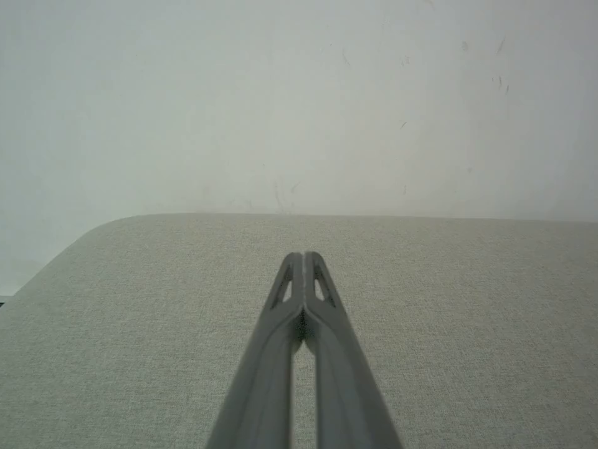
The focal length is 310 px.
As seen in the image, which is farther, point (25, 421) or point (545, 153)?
point (545, 153)

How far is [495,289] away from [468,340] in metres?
0.086

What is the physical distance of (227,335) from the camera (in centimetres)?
26.7

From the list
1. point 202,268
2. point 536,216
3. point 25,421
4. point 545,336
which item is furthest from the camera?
point 536,216

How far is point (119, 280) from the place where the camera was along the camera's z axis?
34.8 cm

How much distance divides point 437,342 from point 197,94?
0.531 m

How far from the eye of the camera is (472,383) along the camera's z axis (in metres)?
0.222

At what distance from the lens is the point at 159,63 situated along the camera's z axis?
20.56 inches

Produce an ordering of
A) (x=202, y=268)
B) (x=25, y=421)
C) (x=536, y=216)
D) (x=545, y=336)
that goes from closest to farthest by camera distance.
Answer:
1. (x=25, y=421)
2. (x=545, y=336)
3. (x=202, y=268)
4. (x=536, y=216)

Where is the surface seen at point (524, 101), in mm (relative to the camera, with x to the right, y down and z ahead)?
(415, -227, 535)

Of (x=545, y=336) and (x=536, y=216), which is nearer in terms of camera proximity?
(x=545, y=336)

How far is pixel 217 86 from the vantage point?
0.539 metres

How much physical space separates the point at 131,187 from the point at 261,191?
269 millimetres

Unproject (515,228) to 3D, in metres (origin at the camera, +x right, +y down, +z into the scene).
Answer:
(0.316, 0.006, 0.433)

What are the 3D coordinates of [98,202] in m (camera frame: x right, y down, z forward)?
(-0.426, -0.047, 0.663)

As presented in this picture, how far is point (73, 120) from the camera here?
57.4cm

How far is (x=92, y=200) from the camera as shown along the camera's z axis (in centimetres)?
66.1

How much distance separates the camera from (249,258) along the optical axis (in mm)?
371

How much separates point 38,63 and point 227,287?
54.9 centimetres

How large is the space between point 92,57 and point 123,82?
2.33 inches

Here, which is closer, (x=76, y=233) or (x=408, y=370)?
(x=408, y=370)

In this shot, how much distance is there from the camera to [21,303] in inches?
13.10

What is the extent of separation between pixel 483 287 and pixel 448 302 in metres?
0.051
